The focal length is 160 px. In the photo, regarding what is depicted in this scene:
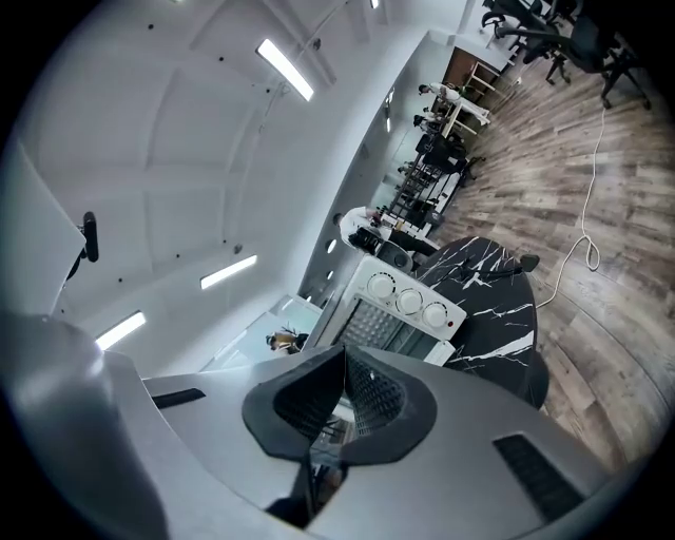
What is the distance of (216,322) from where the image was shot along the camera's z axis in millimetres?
2826

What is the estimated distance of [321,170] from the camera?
3079mm

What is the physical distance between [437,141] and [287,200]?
3.199 m

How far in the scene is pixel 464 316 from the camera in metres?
0.272

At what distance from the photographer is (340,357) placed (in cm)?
9.4

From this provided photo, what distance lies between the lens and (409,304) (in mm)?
269

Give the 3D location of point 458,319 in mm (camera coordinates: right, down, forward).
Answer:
(230, 100, 275)

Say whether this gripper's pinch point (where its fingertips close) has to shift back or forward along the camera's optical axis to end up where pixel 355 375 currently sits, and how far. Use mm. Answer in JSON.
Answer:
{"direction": "back", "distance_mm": 18}

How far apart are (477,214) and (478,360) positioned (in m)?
2.037

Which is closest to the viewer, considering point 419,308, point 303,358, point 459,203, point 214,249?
point 303,358

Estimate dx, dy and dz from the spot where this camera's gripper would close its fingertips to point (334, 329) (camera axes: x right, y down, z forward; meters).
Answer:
(-0.013, 0.070, 0.209)

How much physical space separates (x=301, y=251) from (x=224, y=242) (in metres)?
1.802

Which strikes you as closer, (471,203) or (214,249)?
(471,203)

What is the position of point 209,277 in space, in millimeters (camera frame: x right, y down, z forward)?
(-2099, 129, 2037)

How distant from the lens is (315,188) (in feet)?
10.687

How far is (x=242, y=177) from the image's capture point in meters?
2.498

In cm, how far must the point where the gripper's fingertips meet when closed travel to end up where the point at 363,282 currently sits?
19.3

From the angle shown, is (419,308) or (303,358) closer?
(303,358)

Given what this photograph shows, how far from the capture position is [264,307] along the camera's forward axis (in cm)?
356.7

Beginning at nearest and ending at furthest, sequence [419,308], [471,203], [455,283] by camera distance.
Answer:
[419,308]
[455,283]
[471,203]

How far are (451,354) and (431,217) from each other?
2.984 metres

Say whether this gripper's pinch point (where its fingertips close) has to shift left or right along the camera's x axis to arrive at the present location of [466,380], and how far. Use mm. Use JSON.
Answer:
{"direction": "right", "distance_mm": 64}

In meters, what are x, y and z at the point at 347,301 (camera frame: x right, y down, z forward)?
(0.006, 0.061, 0.302)

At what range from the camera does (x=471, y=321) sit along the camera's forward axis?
276 mm

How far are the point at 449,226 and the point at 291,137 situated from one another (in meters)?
3.377

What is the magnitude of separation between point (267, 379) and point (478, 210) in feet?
7.661

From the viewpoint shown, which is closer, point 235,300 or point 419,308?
point 419,308
